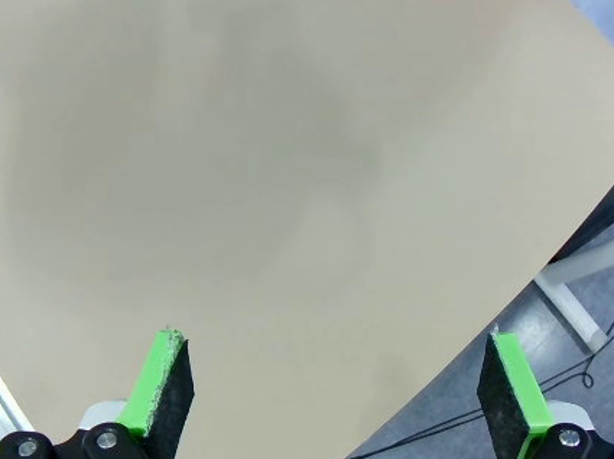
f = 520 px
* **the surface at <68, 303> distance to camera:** 33.3 centimetres.
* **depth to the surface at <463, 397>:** 122.0 centimetres.
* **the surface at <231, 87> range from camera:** 38.5 centimetres.
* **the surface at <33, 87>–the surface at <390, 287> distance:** 31.9 centimetres.
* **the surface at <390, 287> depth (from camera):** 35.7 centimetres.
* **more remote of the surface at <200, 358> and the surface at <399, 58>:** The surface at <399, 58>.
